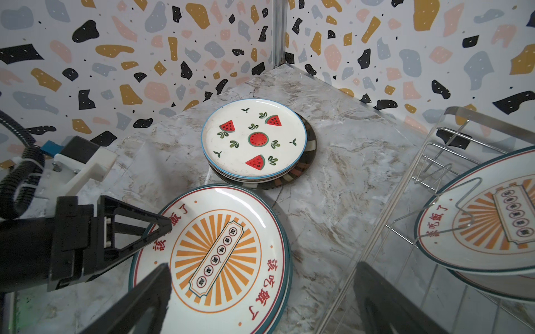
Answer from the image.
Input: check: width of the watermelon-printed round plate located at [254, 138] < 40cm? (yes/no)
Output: Yes
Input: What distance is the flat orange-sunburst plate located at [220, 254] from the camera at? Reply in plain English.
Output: Relative to the camera, the flat orange-sunburst plate located at [220, 254] sits at a depth of 27cm.
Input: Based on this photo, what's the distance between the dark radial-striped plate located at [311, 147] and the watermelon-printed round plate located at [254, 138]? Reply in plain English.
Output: distance from the dark radial-striped plate located at [311, 147] to the watermelon-printed round plate located at [254, 138] is roughly 11cm
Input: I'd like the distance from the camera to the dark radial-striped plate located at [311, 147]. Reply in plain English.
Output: In this image, the depth of the dark radial-striped plate located at [311, 147] is roughly 36cm.
